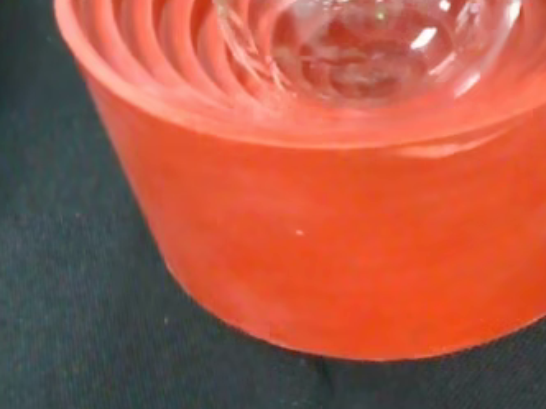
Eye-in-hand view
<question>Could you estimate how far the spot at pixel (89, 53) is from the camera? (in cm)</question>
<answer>14.0 cm</answer>
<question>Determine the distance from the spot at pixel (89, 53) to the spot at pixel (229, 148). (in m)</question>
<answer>0.028 m</answer>
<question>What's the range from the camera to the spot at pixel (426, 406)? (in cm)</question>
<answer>15.0 cm</answer>
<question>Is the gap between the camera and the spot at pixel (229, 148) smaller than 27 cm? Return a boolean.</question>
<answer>true</answer>
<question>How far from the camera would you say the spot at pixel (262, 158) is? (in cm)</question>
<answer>12.5 cm</answer>
